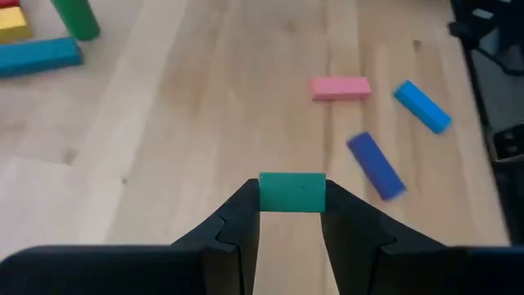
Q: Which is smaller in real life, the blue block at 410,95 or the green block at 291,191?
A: The green block.
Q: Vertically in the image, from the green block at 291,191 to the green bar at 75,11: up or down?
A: Up.
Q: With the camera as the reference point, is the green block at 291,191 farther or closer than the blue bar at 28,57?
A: Closer.
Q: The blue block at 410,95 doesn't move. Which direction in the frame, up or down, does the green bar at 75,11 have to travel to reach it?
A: Down.
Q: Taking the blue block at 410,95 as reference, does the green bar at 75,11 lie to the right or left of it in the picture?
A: Left.
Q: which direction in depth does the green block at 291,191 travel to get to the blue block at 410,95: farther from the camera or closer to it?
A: Farther.
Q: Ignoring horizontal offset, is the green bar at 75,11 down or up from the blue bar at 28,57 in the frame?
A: Up.
